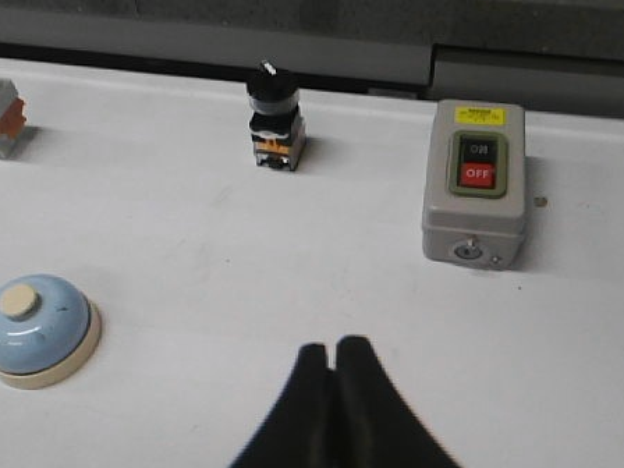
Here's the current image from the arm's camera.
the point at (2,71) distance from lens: 22.4 in
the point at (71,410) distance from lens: 14.8 in
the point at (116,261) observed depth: 17.4 in
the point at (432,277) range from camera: 16.6 in
